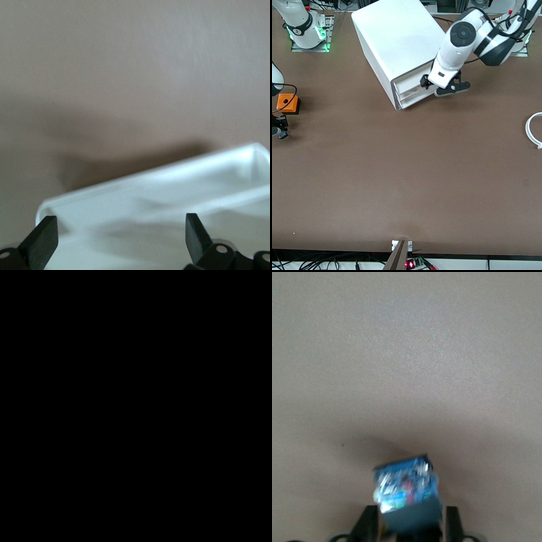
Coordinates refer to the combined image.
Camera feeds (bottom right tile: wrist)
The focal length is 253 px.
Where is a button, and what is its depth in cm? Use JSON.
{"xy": [405, 490], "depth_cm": 13.8}
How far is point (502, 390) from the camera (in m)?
0.173
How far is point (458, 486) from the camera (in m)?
0.184
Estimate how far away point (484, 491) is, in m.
0.185
